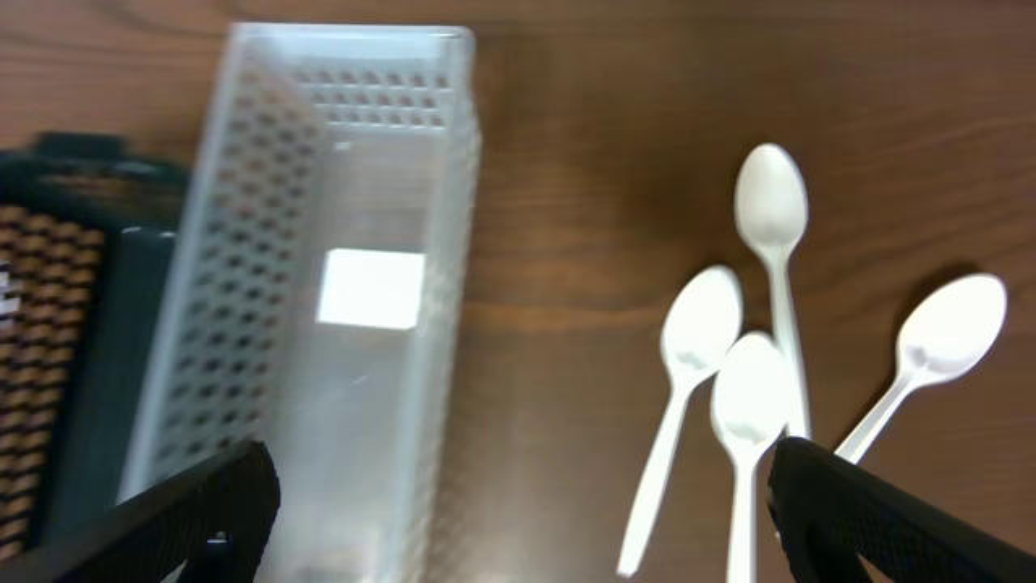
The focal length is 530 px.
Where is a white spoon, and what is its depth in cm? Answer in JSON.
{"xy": [951, 326], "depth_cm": 27.0}
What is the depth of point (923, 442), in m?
0.268
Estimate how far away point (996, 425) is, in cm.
26.6
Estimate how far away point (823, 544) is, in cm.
8.1
